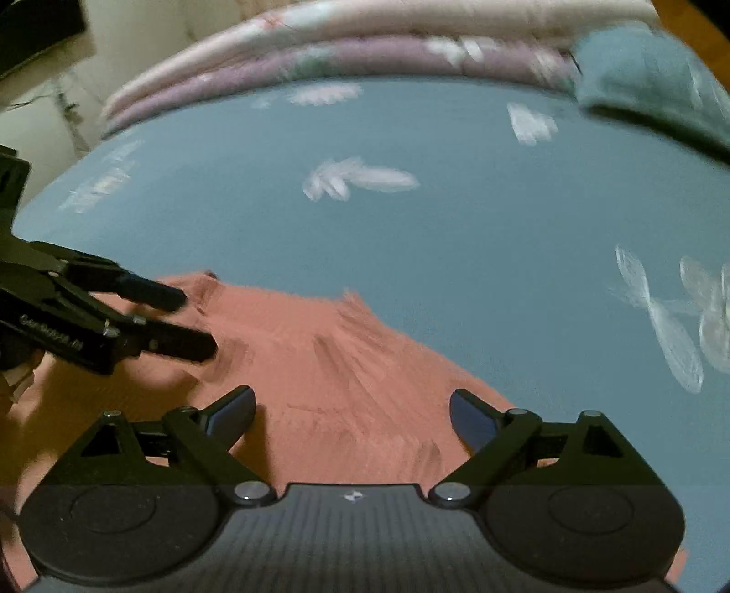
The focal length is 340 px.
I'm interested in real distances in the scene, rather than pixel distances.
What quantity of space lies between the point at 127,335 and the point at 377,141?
0.35 metres

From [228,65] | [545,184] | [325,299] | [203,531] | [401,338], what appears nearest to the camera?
[203,531]

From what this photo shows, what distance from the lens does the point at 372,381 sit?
0.535ft

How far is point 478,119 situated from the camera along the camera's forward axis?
0.39 meters

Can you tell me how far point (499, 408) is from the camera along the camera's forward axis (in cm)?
14.4

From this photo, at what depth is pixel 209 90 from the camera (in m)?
0.74

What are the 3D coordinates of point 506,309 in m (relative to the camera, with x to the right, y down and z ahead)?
(0.093, -0.004, 0.193)

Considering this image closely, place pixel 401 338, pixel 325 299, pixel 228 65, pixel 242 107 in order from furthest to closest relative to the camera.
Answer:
pixel 228 65, pixel 242 107, pixel 325 299, pixel 401 338

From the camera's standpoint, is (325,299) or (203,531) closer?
(203,531)

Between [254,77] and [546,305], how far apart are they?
0.86m

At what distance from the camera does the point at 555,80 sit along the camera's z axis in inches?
17.80

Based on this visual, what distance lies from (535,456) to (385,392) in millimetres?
86

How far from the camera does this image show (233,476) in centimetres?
6.1

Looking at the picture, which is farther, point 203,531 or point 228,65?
point 228,65

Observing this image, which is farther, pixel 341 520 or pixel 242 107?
pixel 242 107

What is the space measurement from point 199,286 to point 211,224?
0.10 m

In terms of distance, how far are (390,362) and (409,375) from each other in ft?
0.04

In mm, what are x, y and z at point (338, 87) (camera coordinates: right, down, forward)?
(-32, -463, 580)

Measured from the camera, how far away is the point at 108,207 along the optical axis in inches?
16.31

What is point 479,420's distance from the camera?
110mm

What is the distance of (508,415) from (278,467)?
97mm

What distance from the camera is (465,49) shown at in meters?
0.50

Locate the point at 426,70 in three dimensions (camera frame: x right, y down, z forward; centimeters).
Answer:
(14.9, -50.5, 55.8)
